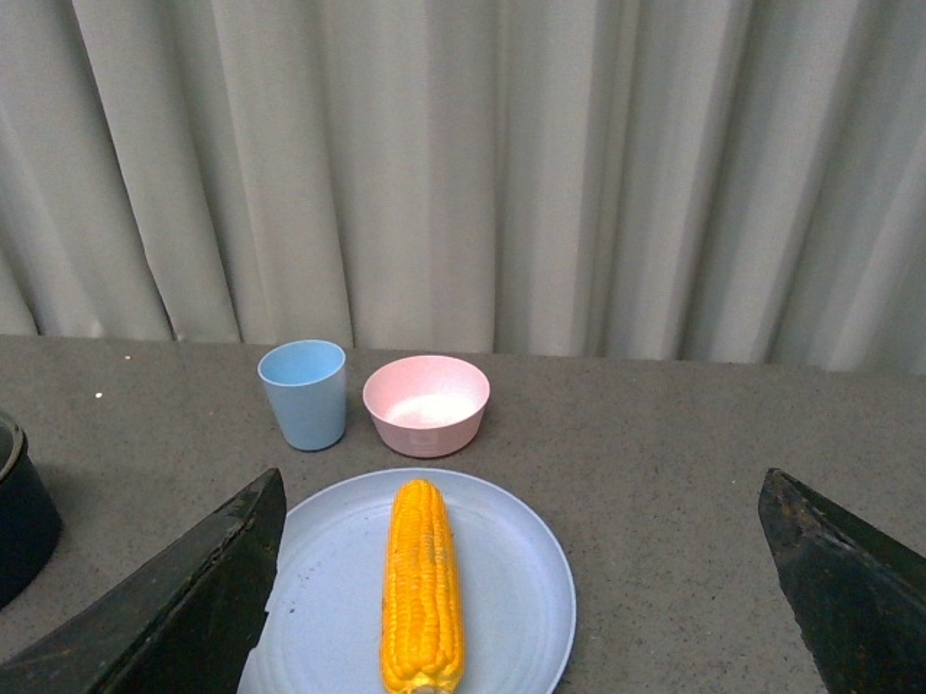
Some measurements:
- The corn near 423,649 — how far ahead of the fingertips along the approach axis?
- 11.7 cm
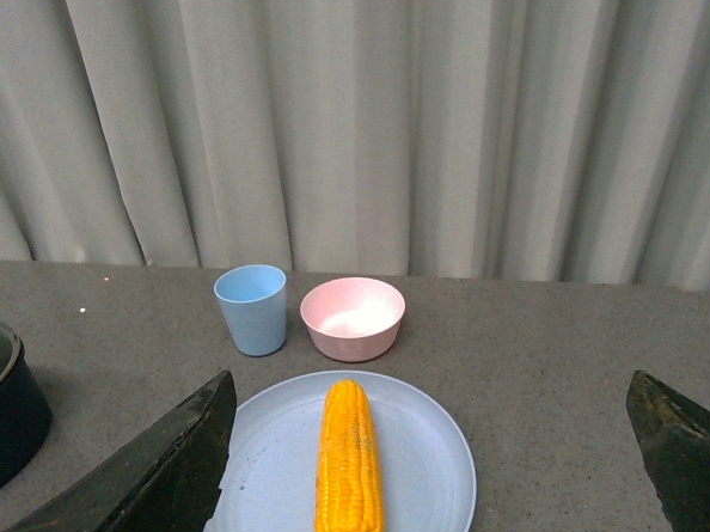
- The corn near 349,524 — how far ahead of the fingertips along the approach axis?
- 11.5 cm
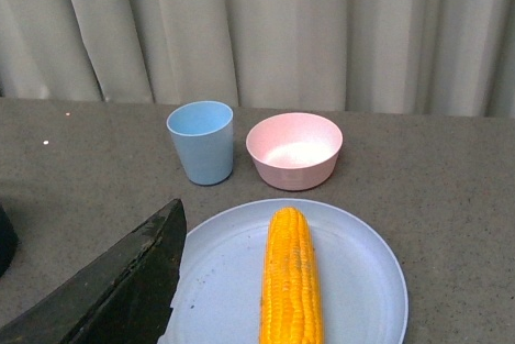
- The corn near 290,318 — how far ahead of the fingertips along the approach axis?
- 13.1 cm
